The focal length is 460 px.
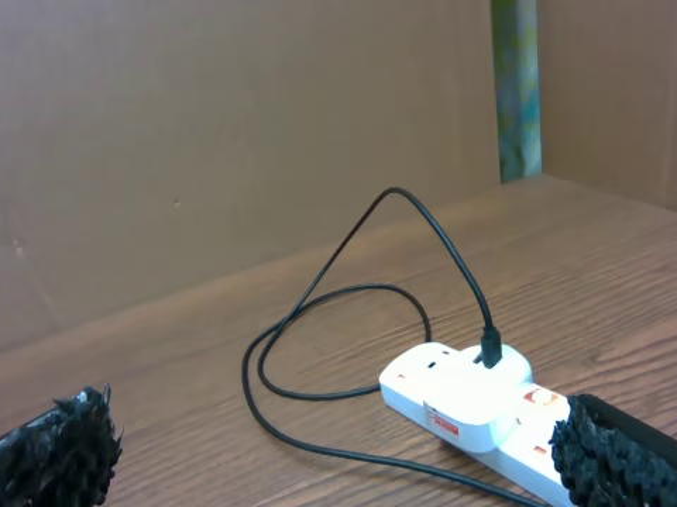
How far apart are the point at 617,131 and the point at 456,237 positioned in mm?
242

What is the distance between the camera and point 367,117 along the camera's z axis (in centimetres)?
61.8

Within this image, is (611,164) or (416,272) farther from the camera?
(611,164)

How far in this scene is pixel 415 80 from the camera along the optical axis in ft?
2.032

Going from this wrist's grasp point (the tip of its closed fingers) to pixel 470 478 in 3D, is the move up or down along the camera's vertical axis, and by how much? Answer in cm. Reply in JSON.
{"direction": "down", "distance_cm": 9.9}

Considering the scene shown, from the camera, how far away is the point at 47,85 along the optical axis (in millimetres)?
499

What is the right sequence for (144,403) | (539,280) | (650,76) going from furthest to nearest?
1. (650,76)
2. (539,280)
3. (144,403)

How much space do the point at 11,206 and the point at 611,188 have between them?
748mm

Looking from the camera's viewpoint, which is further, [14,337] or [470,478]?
[14,337]

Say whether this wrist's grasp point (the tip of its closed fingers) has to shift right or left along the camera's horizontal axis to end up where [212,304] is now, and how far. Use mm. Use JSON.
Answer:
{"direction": "left", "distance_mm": 156}

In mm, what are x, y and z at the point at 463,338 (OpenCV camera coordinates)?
(111, 75, 403)

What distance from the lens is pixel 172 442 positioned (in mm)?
367

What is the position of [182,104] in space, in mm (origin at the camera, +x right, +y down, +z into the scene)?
(-185, -178, 546)

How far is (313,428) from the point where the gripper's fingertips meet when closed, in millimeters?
272

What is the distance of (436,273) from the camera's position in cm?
51.3

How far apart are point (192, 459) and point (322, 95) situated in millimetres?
444

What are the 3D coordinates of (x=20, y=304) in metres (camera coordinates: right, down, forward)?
(-0.392, 0.064, 0.567)

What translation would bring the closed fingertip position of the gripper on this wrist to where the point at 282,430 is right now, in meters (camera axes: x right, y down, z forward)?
(-0.044, 0.102, 0.258)

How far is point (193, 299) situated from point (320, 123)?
281 mm

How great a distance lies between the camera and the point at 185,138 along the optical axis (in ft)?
1.833

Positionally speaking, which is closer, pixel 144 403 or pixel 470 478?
pixel 470 478

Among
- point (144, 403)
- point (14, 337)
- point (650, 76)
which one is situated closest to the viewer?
point (144, 403)

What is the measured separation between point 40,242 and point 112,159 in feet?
0.437

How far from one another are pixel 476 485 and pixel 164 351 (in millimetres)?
350

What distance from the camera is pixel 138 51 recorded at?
0.513 meters

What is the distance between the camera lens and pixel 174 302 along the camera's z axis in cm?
59.0

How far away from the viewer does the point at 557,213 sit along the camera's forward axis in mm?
583
